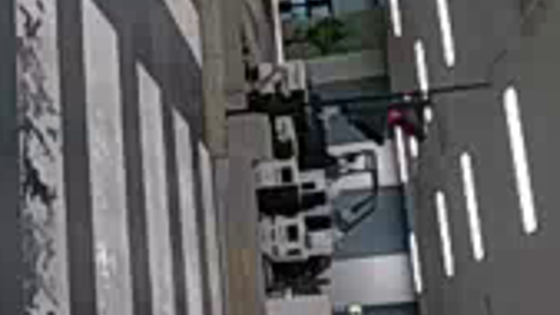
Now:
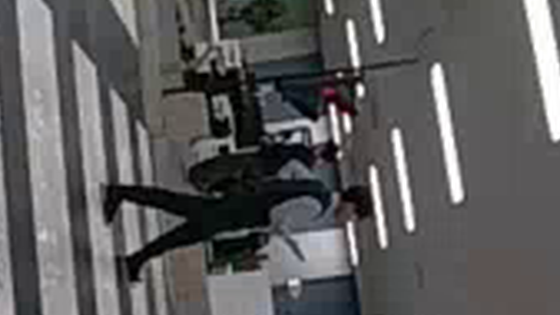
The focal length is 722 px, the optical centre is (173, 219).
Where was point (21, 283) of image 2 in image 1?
[78, 304]
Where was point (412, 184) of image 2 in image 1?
[481, 210]
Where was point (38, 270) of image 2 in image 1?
[95, 291]
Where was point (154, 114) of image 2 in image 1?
[216, 135]
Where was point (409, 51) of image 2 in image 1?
[480, 74]
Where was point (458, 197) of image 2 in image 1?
[532, 225]
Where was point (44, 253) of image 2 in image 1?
[102, 274]
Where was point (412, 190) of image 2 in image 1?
[481, 217]
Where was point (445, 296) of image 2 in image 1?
out of view
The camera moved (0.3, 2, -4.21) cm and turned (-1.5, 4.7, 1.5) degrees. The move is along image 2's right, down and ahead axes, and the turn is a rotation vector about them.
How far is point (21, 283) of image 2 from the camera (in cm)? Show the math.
Same point in image 1: (78, 304)
Lens distortion: small
Without the rotation = (78, 304) rotated by (1.5, -4.7, -1.5) degrees = (19, 289)
Disparity in y = 289 - 283 = 6 px, too small to triangulate
Depth ≈ 295.8 cm
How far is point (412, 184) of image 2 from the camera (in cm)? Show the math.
Same point in image 1: (481, 210)
Lens distortion: small
Without the rotation = (481, 210) rotated by (1.5, -4.7, -1.5) degrees = (413, 185)
Disparity in x = 413 - 412 = 1 px, too small to triangulate
Depth ≈ 825.0 cm
